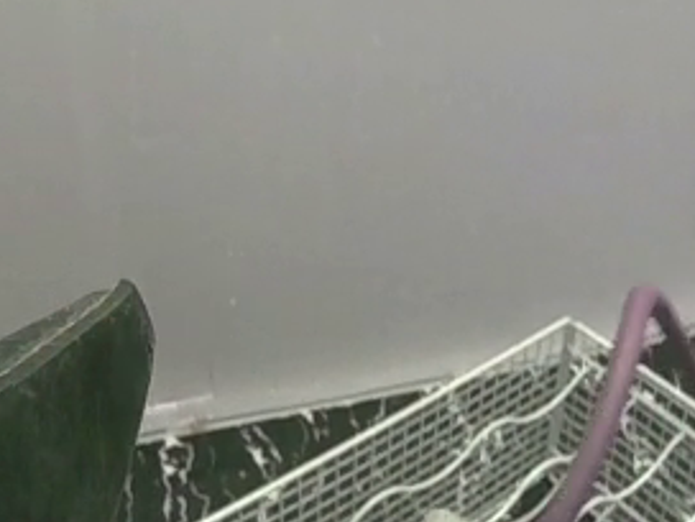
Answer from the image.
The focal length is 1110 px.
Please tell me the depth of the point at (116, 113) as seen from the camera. 75.0 centimeters
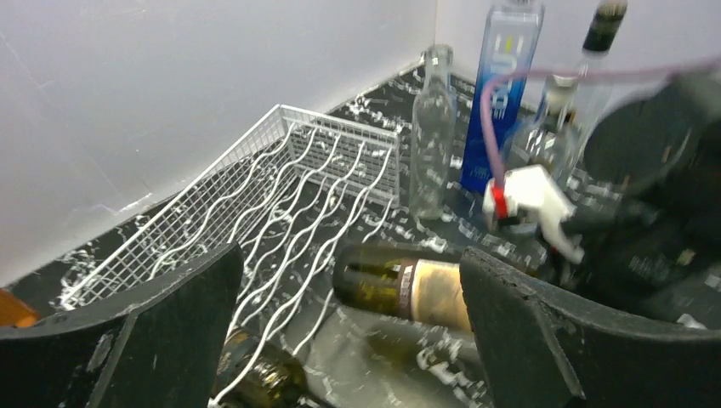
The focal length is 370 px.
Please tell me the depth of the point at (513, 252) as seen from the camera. 52.4 centimeters
